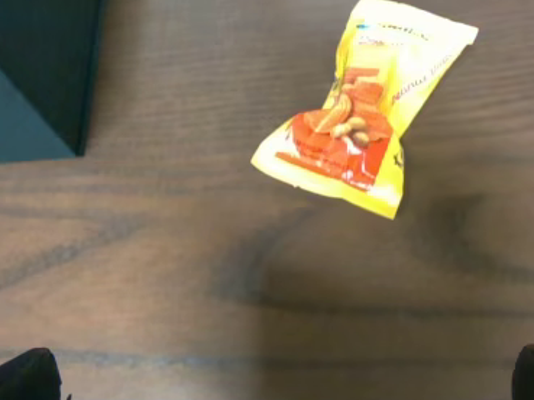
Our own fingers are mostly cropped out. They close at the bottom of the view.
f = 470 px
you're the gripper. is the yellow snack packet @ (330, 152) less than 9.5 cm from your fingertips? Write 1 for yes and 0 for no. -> 0
